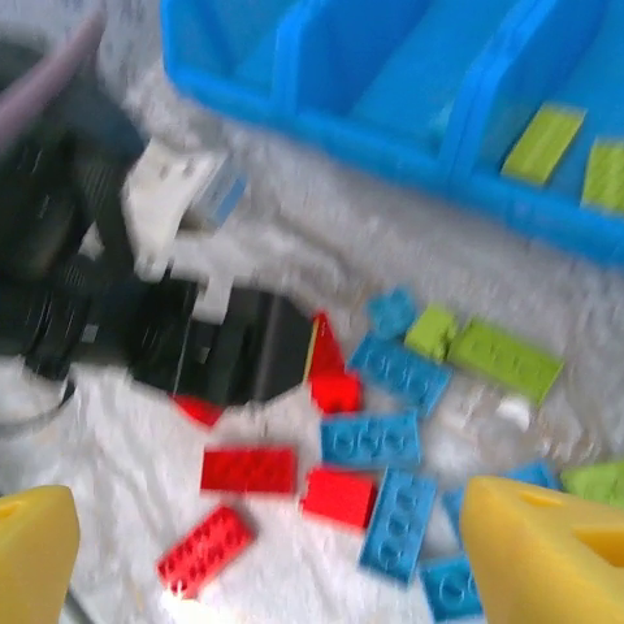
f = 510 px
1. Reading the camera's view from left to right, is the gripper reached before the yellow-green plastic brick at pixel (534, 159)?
Yes.
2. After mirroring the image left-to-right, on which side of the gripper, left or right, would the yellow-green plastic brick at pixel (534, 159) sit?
Left.
